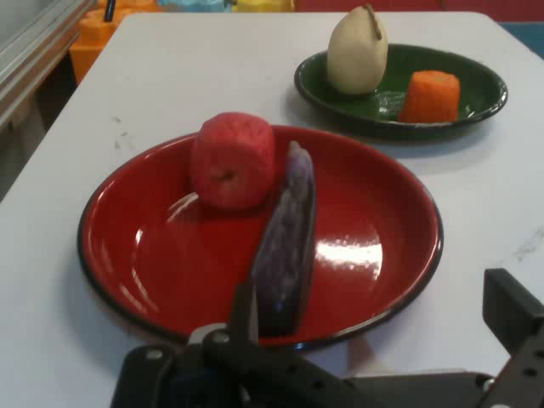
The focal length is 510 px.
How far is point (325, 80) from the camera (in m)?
0.594
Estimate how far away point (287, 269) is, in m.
0.300
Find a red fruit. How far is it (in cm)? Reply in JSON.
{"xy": [233, 146], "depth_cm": 37.1}
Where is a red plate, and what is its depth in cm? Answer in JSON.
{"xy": [168, 275], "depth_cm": 34.2}
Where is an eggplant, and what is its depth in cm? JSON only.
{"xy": [282, 268], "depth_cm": 30.1}
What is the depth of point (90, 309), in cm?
32.4
